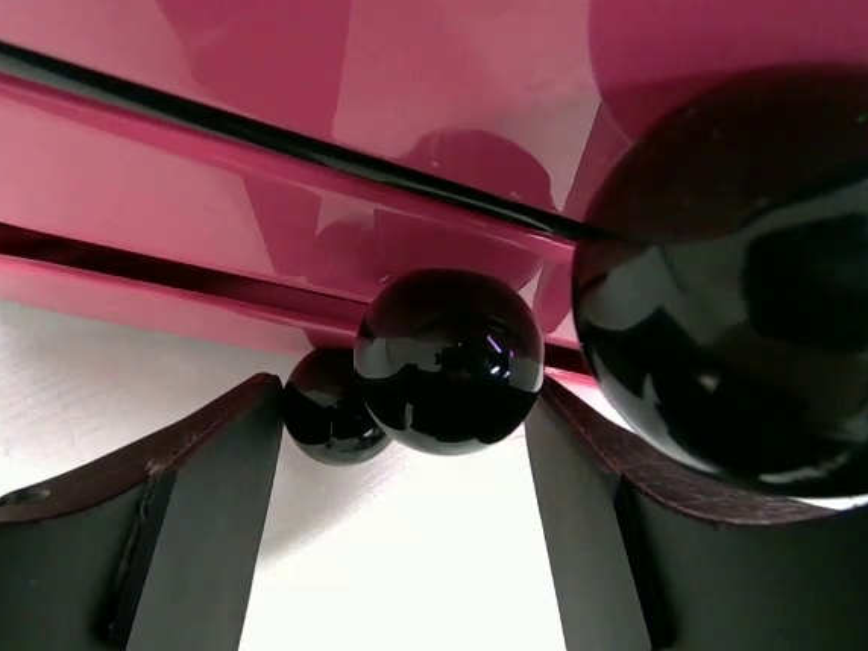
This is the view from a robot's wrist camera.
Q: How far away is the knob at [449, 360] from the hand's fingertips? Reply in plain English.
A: Approximately 6.4 centimetres.
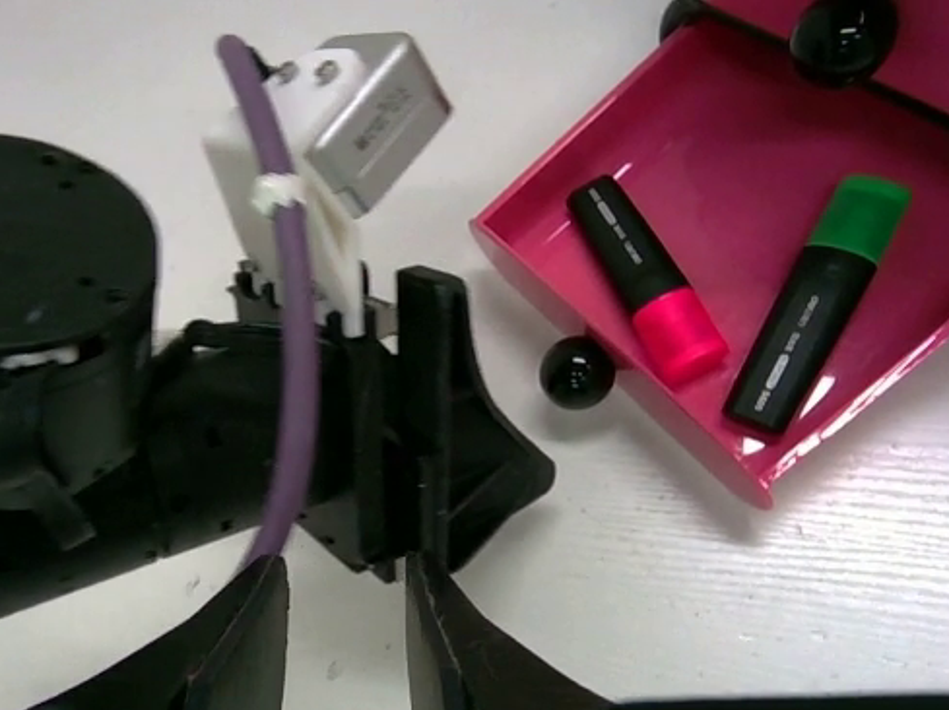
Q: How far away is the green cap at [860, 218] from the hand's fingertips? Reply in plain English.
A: Approximately 25.8 centimetres.
